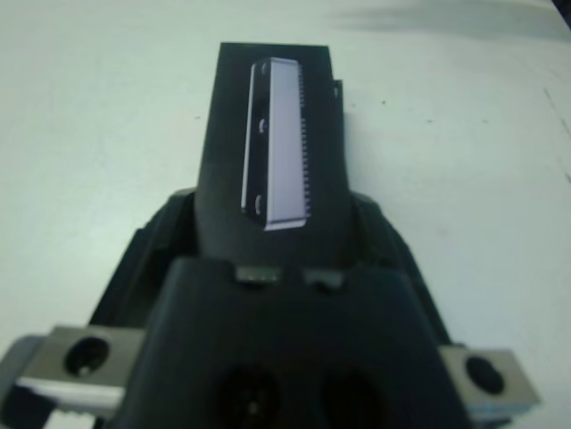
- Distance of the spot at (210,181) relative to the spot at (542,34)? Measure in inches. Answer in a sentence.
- The actual distance between the spot at (542,34) and the spot at (210,181) is close to 12.0 in.
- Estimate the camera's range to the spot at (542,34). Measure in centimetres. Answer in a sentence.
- In this image, the depth of the spot at (542,34) is roughly 20.6 cm.
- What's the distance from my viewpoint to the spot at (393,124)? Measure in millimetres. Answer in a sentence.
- The distance from the camera to the spot at (393,124) is 173 mm.
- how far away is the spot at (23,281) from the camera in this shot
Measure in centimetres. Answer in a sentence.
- Measured from the camera, the spot at (23,281) is 13.8 cm away.
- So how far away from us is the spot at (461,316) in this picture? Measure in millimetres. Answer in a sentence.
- The spot at (461,316) sits 123 mm from the camera.
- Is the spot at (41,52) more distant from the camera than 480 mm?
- No
